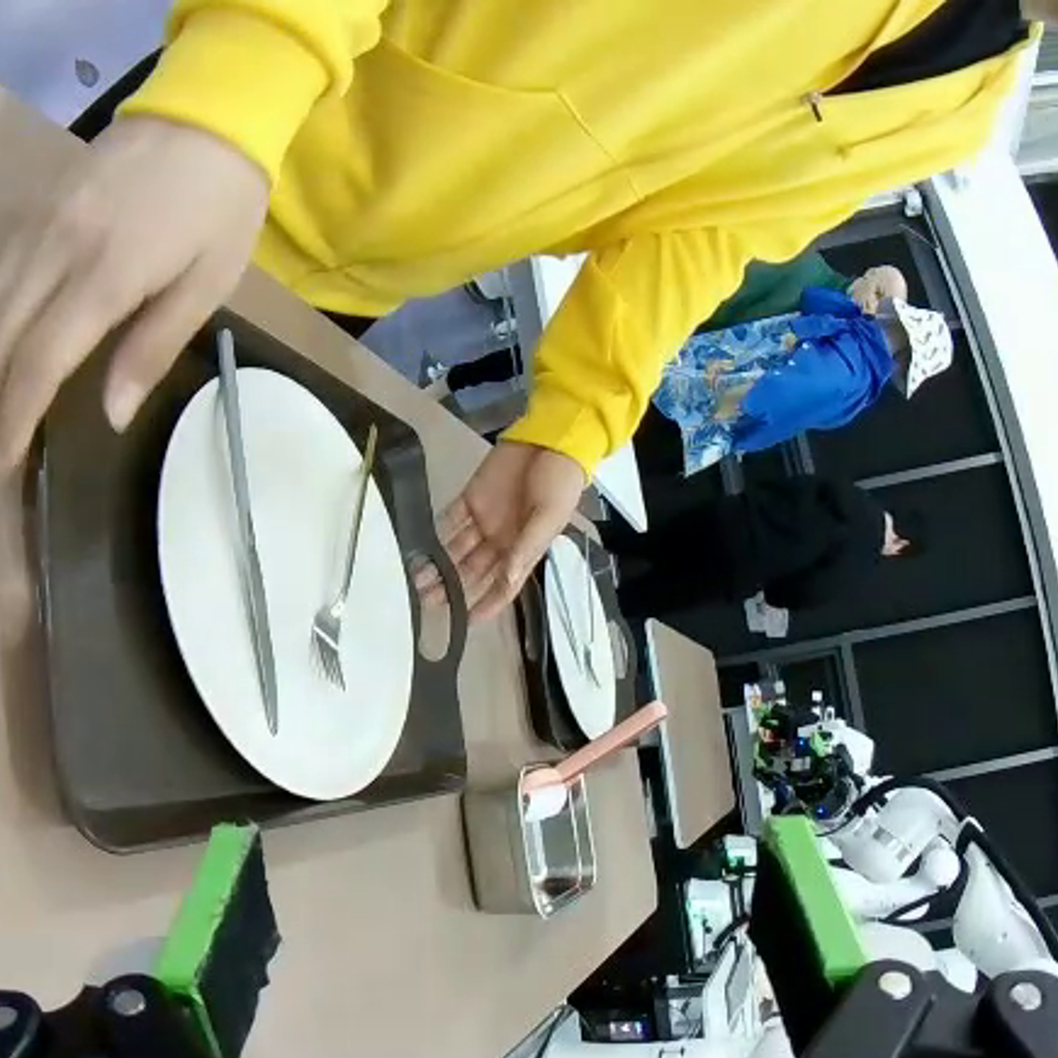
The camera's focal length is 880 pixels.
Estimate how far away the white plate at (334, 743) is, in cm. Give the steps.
Physical size ≈ 22.2 cm
Edges: (243, 440), (345, 796)
Size in the image = √((345 − 243)² + (796 − 440)²) = 370 px
Depth = focal length × physical size / size in the image = 880 × 22.2 / 370 = 52.8 cm
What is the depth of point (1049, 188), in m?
3.460
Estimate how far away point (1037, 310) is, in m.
3.398
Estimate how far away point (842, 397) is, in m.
2.052
